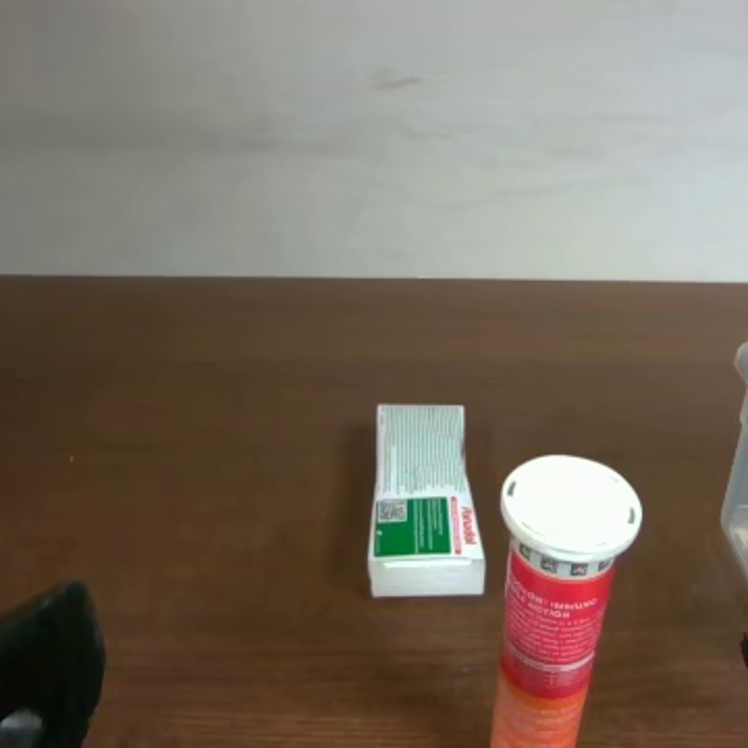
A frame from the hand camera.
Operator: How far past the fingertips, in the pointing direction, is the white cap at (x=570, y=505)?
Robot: About 6.1 centimetres.
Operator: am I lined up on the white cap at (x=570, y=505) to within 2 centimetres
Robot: No.
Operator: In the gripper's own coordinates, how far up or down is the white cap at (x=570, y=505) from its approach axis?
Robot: 2.7 centimetres down.
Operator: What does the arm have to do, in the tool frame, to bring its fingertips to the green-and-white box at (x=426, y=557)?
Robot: 0.1 centimetres to the left, 12.9 centimetres down, 15.9 centimetres forward.
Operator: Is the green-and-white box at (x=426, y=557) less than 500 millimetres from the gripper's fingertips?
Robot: Yes.
